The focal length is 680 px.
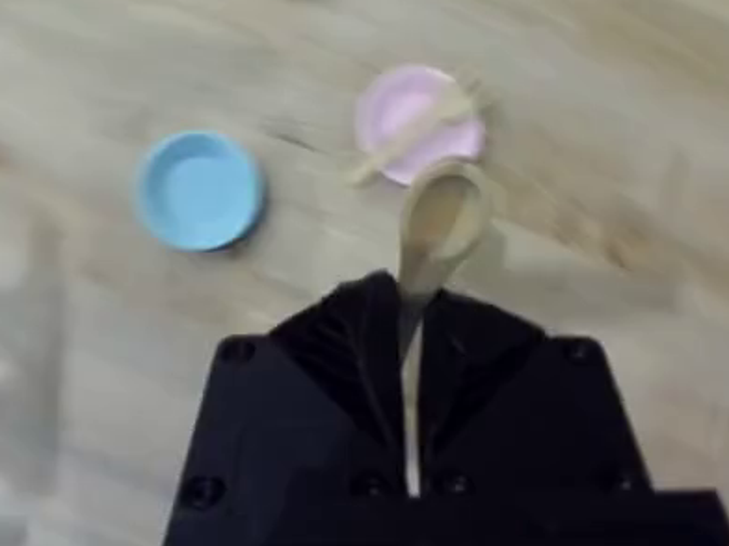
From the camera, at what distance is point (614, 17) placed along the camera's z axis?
17.67 inches

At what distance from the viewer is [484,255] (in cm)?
44.6

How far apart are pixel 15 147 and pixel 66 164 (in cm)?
3.5

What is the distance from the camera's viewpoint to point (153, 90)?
459mm

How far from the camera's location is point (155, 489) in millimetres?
451

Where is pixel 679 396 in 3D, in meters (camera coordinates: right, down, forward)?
(0.207, 0.081, 0.438)

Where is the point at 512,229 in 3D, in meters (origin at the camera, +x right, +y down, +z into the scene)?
(0.098, -0.029, 0.447)

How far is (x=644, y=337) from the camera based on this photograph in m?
0.440

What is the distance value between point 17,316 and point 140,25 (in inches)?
8.24

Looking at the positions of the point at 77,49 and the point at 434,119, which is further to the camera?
the point at 77,49

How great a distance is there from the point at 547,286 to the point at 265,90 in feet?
0.753

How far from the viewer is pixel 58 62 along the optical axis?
0.462m

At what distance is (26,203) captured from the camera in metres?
0.460

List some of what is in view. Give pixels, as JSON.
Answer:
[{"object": "wooden spoon", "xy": [439, 231]}]

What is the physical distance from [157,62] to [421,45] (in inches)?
6.97

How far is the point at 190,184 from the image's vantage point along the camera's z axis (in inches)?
17.78
